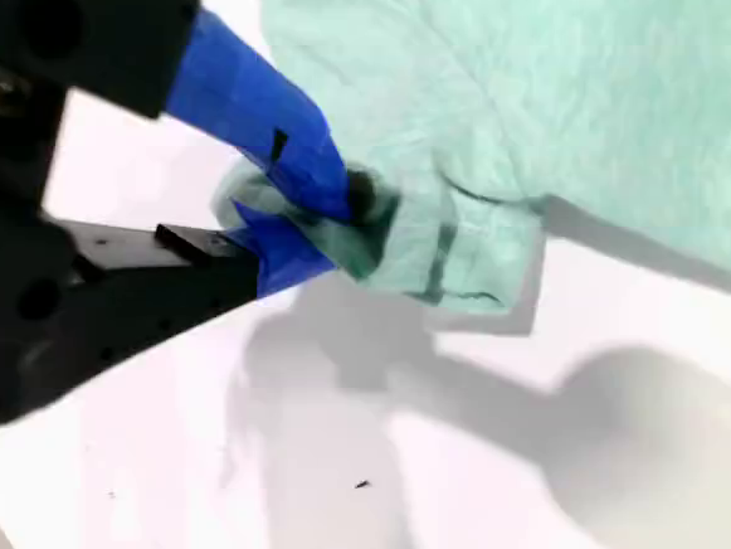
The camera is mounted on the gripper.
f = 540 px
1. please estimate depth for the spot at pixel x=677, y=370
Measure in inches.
Somewhere near 4 inches.
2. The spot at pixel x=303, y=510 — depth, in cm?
I'd say 15 centimetres.
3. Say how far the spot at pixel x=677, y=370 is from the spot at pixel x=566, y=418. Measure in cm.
I get 2 centimetres.
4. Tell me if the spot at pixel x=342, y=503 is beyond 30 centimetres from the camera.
No.
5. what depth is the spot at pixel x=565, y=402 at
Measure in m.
About 0.11 metres.
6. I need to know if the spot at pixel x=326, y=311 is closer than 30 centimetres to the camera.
Yes.
